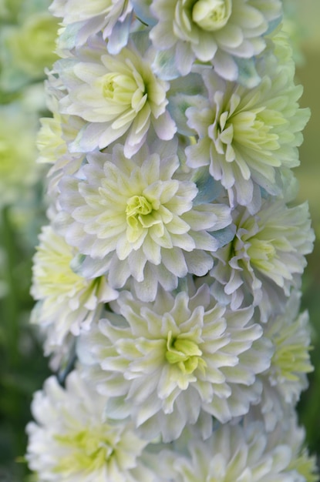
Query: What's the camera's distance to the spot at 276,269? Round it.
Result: It's roughly 40 cm from the lens.
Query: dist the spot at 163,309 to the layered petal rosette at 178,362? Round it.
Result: approx 2 cm
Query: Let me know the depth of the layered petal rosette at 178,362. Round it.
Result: 40 cm.
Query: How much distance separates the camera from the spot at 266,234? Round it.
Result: About 40 cm.
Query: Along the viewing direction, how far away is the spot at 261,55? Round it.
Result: The camera is 38 cm from the spot at 261,55.
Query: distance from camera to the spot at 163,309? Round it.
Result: Its depth is about 40 cm.
